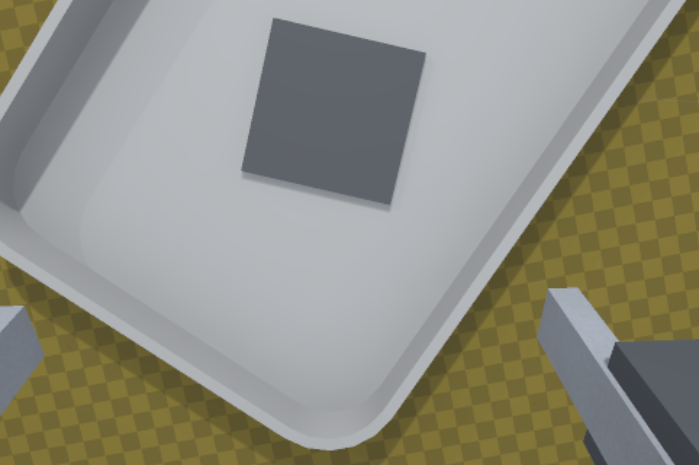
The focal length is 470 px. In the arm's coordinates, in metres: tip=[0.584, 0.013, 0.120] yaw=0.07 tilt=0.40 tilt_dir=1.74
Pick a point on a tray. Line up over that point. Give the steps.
Tray: at (286, 260)
Going straight down, the gripper lands at: (323, 244)
Offset right in the picture: about -0.015 m
Offset up in the picture: about -0.006 m
Picture right, in the arm's axes = (cos(yaw), sin(yaw)) = (cos(0.07), sin(0.07)) = (0.998, 0.070)
Picture up, in the arm's axes = (-sin(yaw), cos(yaw)) = (-0.070, 0.998)
Move = offset right * picture right + offset up * picture up = -0.015 * (0.998, 0.070) + (-0.006) * (-0.070, 0.998) = (-0.015, -0.007) m
Target = tip + move = (0.584, 0.013) + (-0.015, -0.007) = (0.569, 0.006) m
Distance to move = sqrt((-0.015)^2 + (-0.007)^2) = 0.017 m
Already lined up (within 0.02 m)? 0.017 < 0.02, so yes
